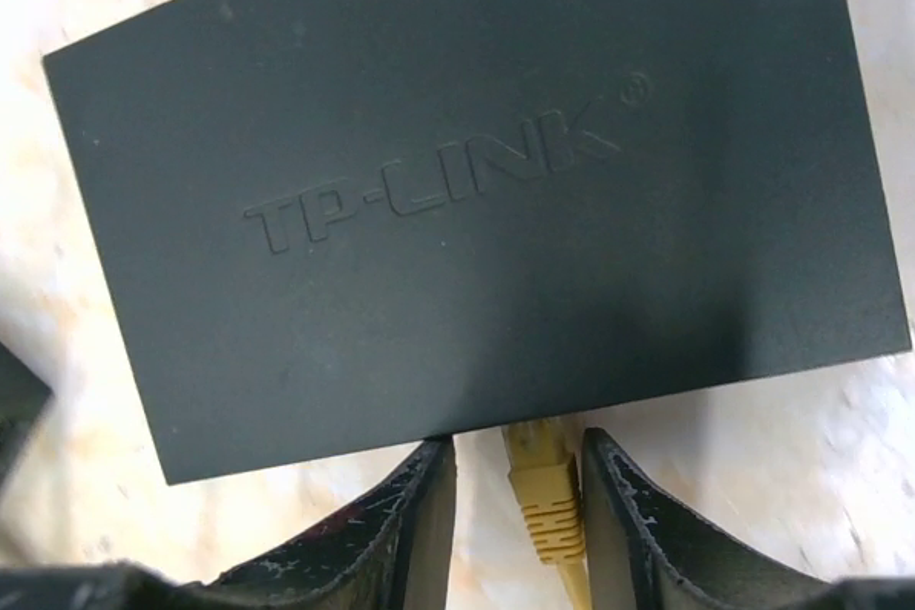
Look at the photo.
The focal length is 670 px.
The sideways correction needed to align the end effector with the yellow plug at pixel (543, 462) is 0.2 inches right.
